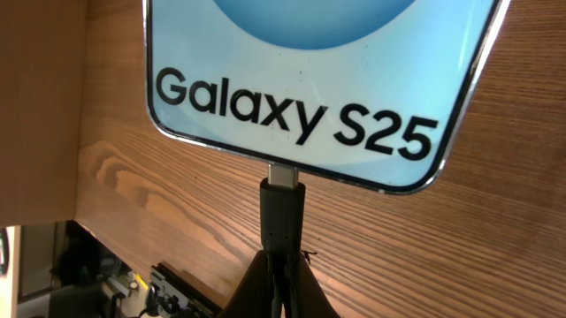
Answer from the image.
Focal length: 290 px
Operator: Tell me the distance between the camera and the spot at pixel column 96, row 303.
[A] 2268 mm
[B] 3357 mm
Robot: A
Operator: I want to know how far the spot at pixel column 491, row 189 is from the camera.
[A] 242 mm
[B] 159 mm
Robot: A
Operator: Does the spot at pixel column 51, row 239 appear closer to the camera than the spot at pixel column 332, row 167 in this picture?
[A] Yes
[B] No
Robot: B
